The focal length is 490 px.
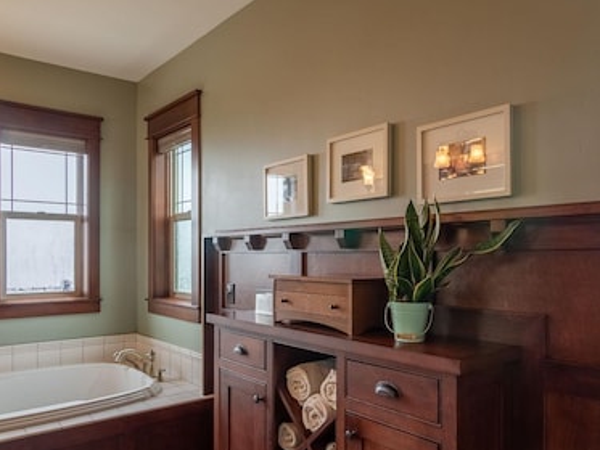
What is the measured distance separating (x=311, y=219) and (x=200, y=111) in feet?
4.16

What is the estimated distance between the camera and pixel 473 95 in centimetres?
172

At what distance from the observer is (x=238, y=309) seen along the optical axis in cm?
253

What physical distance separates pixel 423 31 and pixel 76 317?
295 cm

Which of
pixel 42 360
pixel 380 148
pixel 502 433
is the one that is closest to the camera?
pixel 502 433

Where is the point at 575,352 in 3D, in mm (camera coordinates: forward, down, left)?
(1407, 359, -754)

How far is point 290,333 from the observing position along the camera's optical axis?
5.62 feet

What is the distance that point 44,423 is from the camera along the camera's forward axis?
2.19 m

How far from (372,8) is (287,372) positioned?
58.5 inches

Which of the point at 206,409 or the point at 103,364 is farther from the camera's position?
the point at 103,364

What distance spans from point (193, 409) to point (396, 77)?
1.97m

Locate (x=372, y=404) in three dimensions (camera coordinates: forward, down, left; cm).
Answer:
(144, 54, -21)

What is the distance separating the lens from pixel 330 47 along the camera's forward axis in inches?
89.1

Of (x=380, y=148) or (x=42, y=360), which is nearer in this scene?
(x=380, y=148)

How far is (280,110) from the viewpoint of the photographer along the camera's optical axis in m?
2.52

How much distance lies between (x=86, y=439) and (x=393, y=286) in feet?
5.63

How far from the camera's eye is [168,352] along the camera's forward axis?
130 inches

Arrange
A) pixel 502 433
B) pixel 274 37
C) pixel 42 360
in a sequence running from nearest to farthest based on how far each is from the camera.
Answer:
1. pixel 502 433
2. pixel 274 37
3. pixel 42 360

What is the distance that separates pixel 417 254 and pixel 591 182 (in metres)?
0.49

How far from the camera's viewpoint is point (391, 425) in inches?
54.7

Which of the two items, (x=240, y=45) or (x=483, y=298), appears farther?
(x=240, y=45)

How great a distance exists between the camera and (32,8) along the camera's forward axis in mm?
2717

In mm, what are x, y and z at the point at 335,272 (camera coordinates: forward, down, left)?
(2053, 203, -141)
